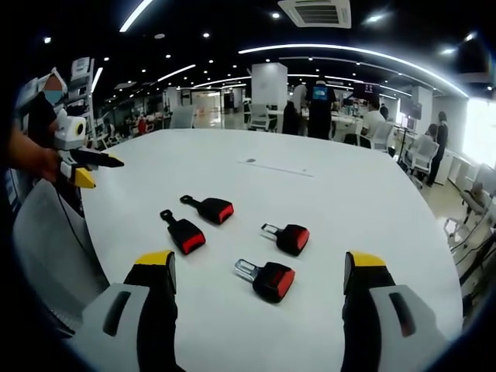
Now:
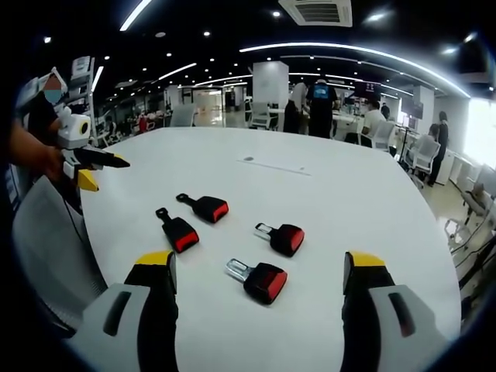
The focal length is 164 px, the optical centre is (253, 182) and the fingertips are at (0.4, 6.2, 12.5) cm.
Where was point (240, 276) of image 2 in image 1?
[249, 276]
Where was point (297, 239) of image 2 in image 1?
[303, 239]
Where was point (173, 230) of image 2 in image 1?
[179, 232]
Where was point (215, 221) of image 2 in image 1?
[221, 222]
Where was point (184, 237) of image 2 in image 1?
[190, 239]
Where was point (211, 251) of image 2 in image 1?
[218, 252]
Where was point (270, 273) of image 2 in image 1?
[278, 271]
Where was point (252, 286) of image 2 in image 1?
[262, 285]
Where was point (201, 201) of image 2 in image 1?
[206, 203]
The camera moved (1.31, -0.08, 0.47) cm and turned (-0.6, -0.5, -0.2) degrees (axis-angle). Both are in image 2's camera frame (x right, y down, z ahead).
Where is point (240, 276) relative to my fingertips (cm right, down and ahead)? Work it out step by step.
In image 1: (249, 276)
Lens distortion: significant, but it mostly cancels in the depth
Corrected for the turn = (249, 276) rotated by (0.6, 0.5, 0.2) degrees = (250, 274)
Shift in x = 250 − 240 = 10 px
Pixels from centre = 250 − 253 = -3 px
Depth = (focal length × move right − pixels from centre × move ahead) ÷ shift = (164 × 1.31 − (-3) × 0.47) ÷ 10 = (214.84 − (-1.41)) ÷ 10 = 216.25 ÷ 10 = 21.6 cm
Right of the camera ≈ -1.9 cm
Down from the camera ≈ 14.0 cm
From the fingertips = (right, down, depth) − fingertips = (-1.9, 14.0, 21.6) − (0.4, 6.2, 12.5) = (-2.3, 7.8, 9.1) cm
Is that point where the fingertips would close? no
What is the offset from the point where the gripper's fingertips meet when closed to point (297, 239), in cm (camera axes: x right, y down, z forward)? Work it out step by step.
In image 1: (303, 239)
Lens distortion: small
Corrected for the turn = (303, 239) rotated by (0.6, 0.5, 0.2) degrees = (304, 237)
Shift in x = 304 − 297 = 7 px, too small to triangulate
Depth by eye ≈ 26.1 cm
Right of the camera ≈ 7.6 cm
Down from the camera ≈ 9.8 cm
From the fingertips = (right, down, depth) − fingertips = (7.6, 9.8, 26.1) − (0.4, 6.2, 12.5) = (7.2, 3.6, 13.6) cm
Is that point where the fingertips would close? no
